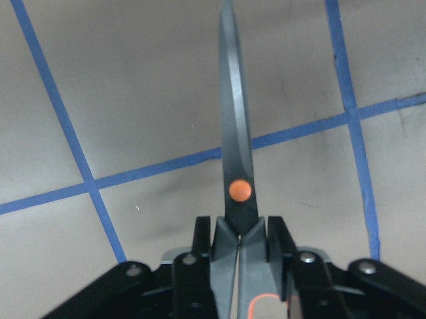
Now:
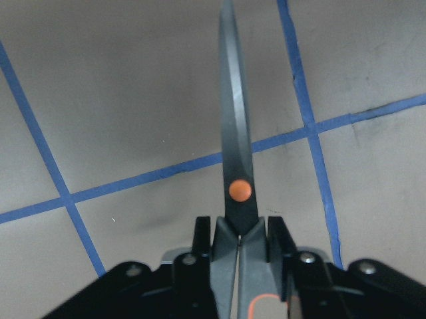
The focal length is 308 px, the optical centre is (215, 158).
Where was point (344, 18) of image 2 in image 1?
out of view
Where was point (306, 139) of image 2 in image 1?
[346, 126]
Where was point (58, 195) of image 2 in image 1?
[82, 180]
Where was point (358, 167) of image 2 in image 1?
[403, 159]
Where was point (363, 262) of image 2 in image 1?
on the gripper
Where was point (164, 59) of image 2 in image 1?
[195, 38]
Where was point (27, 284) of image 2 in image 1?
[48, 272]
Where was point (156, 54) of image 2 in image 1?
[187, 32]
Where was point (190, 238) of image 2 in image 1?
hidden
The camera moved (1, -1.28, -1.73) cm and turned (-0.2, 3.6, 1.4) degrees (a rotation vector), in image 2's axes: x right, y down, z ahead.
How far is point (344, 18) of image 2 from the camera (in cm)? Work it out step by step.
Same point in image 1: out of view, so can't triangulate
Depth ~ 26.0 cm
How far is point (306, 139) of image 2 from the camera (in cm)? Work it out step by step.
Same point in image 1: (346, 126)
Lens distortion: small
Corrected for the turn = (346, 126) rotated by (0.2, -3.6, -1.4) degrees = (323, 123)
Shift in x = 323 - 306 = 17 px
Pixels from centre = 323 - 215 = 108 px
Depth = (focal length * move right - pixels from centre * move ahead) / shift = (308 * 1 - 108 * (-1.73)) / 17 = (308 - (-186.84)) / 17 = 494.84 / 17 = 29.1 cm
